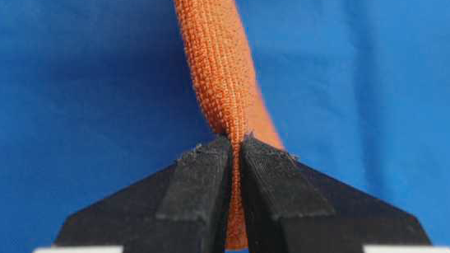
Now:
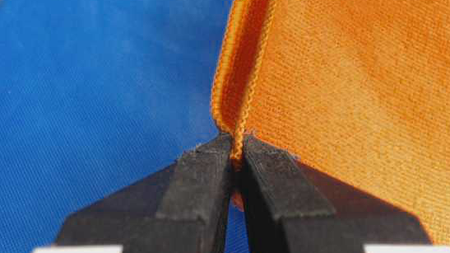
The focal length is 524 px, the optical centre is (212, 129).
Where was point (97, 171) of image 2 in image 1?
out of view
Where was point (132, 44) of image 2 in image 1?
out of view
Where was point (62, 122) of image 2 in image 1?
out of view
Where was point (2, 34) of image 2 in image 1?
out of view
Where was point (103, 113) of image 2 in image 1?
out of view
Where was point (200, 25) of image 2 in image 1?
out of view
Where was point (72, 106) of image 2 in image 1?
out of view
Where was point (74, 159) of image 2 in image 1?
out of view
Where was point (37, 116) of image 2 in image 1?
out of view
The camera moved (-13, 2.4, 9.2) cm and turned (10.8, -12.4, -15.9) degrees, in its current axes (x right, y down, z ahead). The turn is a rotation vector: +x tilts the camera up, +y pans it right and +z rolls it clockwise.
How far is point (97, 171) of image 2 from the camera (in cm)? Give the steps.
In image 1: out of view, so can't triangulate
Estimated depth ~ 26.2 cm
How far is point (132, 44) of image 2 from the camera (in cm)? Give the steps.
In image 1: out of view, so can't triangulate
Estimated depth ~ 29.0 cm
